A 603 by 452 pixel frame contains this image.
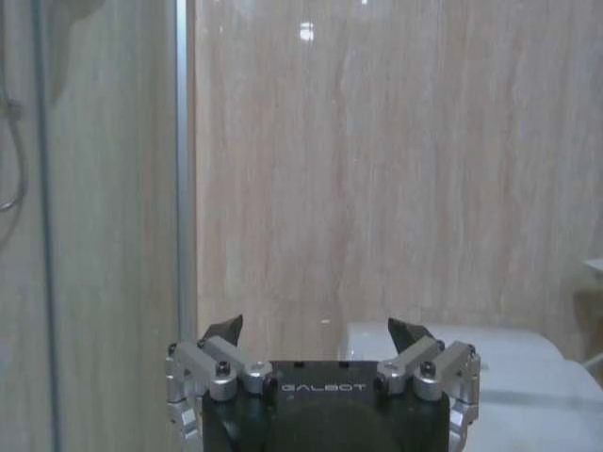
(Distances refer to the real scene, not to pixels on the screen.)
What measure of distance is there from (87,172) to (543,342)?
1.059 metres

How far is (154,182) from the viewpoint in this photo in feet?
2.433

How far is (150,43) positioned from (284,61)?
319mm

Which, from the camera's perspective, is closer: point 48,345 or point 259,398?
point 259,398

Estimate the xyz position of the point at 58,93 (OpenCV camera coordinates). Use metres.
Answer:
(-0.602, -0.254, 0.746)

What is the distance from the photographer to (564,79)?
0.697m

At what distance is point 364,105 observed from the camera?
724 mm

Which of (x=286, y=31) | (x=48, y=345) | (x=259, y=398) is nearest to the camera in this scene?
(x=259, y=398)

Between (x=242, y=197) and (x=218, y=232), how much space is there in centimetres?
9.1

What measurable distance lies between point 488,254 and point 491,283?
0.180ft

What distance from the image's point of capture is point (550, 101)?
70.1 cm

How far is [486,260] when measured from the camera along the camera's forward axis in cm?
73.6

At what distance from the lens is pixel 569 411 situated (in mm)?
441

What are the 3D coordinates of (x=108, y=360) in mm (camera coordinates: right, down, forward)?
(-504, 248, 784)

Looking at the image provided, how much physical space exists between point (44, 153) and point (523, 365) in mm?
1101

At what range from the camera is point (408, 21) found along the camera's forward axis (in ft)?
2.315

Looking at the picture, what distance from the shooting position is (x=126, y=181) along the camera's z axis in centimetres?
74.8

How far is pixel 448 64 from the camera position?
0.707 m

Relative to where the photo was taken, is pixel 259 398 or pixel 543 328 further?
pixel 543 328

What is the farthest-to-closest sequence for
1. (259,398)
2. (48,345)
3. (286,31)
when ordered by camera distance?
(48,345) > (286,31) > (259,398)

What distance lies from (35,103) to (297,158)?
660 millimetres

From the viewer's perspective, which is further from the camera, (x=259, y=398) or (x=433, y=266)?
(x=433, y=266)

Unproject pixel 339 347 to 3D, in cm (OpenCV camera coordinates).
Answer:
(8.0, 19.6, 69.3)
